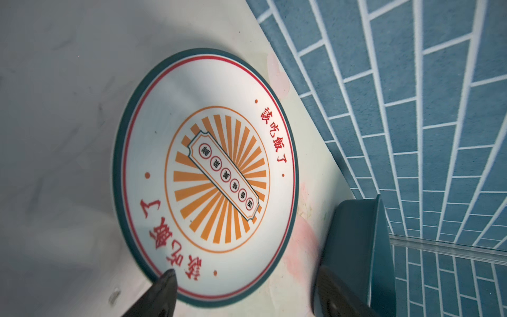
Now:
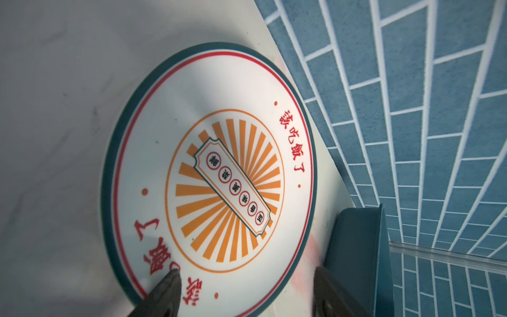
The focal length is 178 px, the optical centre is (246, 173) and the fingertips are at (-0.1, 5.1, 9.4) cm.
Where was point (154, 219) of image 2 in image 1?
[156, 200]
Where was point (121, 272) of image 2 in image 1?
[132, 243]
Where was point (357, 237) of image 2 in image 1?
[354, 228]
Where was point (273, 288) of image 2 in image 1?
[265, 269]
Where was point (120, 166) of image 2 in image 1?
[126, 153]
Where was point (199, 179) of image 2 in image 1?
[193, 167]
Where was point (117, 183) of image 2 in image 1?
[124, 167]
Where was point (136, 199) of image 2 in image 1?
[140, 181]
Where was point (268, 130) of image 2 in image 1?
[251, 125]
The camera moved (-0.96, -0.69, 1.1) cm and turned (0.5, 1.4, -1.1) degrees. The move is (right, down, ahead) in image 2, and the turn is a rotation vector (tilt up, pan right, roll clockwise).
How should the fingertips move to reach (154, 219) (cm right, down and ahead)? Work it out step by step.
In image 1: (156, 200)
Lens distortion: small, but non-square pixels can throw off triangulation
Depth: about 9.3 cm
Right of the camera: about -4.8 cm
Down from the camera: about 2.2 cm
From the fingertips = (right, down, depth) - fingertips = (-4.8, 2.2, 9.3) - (-0.1, 5.1, 9.4) = (-4.7, -2.9, -0.1) cm
If I closed now, would that point be between the fingertips? no
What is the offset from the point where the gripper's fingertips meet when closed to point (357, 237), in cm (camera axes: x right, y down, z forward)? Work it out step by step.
In image 1: (354, 228)
Lens distortion: small
Corrected for the turn = (354, 228) rotated by (-0.5, -1.4, 1.1) degrees = (347, 231)
Shift in x = 347 - 357 = -10 px
Pixels from centre = 347 - 246 = 101 px
Depth = (focal length * move right - pixels from centre * move ahead) / shift = (178 * (-0.96) - 101 * 1.1) / (-10) = (-170.88 - 111.1) / (-10) = -281.98 / (-10) = 28.2 cm
Right of the camera: about 17.7 cm
Down from the camera: about 9.5 cm
From the fingertips = (right, down, depth) - fingertips = (17.7, 9.5, 28.2) - (-0.1, 5.1, 9.4) = (17.8, 4.4, 18.8) cm
If I closed now, would that point be between the fingertips? no
